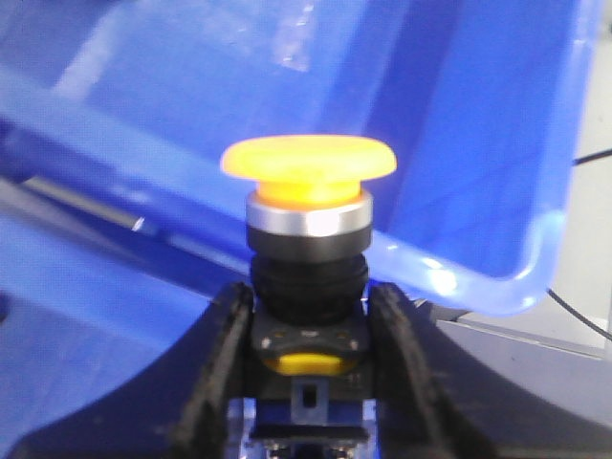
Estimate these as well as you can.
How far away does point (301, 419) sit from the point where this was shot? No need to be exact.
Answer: ~112 millimeters
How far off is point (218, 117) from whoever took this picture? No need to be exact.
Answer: ~371 millimeters
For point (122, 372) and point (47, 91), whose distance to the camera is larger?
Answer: Point (122, 372)
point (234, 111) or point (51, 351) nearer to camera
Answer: Point (51, 351)
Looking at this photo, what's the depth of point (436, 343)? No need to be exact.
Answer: ~95 millimeters
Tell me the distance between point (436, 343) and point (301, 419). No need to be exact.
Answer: ~39 millimeters
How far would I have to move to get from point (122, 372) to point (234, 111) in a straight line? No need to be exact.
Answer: ~205 millimeters
